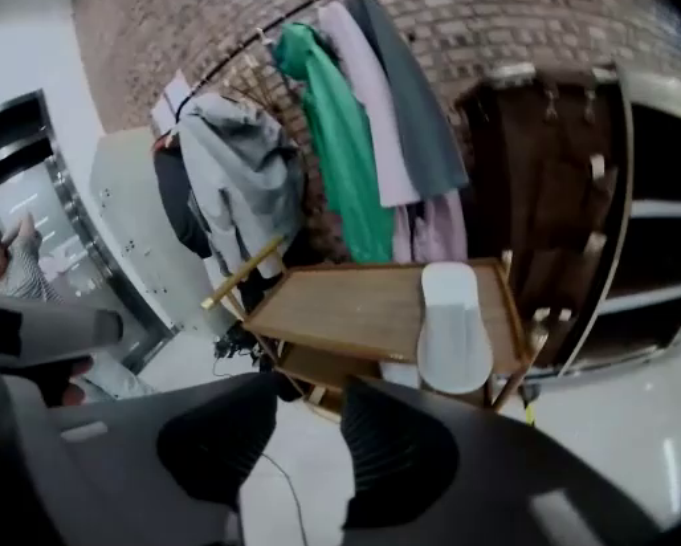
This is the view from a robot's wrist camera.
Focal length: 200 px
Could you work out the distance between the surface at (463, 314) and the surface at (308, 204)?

89.5 cm

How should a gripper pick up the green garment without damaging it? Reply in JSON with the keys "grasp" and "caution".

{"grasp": "Pinch a fold of the fabric near the top, close to the hanger, and lift it gently", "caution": "Free the hanger from the rail before pulling, so the fabric isn't stretched or torn"}

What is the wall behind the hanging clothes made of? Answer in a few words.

Bricks

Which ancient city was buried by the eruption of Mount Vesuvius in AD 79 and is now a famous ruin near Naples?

Pompeii was buried by the eruption of Mount Vesuvius in AD 79.

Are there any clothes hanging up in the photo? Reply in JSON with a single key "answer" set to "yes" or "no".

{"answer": "yes"}

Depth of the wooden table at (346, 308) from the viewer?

47.6 cm

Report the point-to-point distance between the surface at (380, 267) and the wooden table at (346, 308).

17.1 cm

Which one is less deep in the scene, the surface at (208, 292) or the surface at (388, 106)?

the surface at (388, 106)

